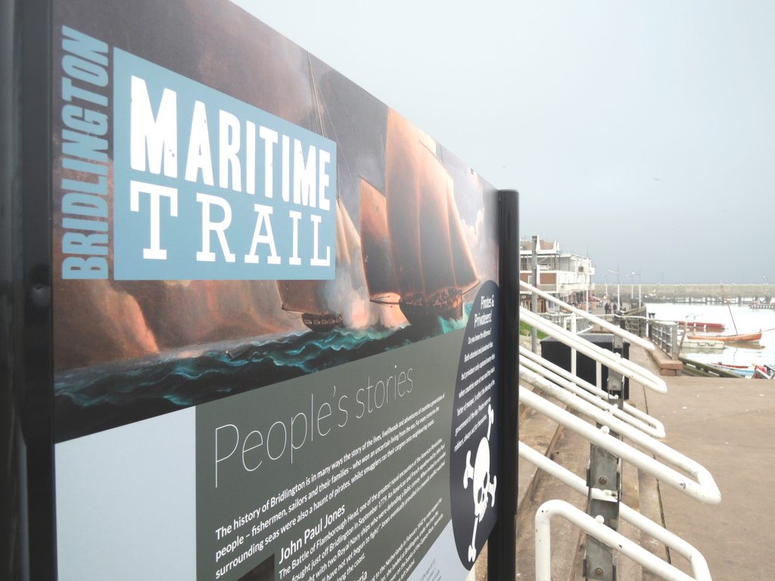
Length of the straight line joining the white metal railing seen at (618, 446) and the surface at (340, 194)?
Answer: About 1.65m.
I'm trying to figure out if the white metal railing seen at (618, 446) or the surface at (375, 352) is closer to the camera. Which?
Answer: The surface at (375, 352).
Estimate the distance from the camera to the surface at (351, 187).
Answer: About 1.61m.
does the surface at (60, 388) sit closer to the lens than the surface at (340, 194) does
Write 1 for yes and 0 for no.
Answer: 1
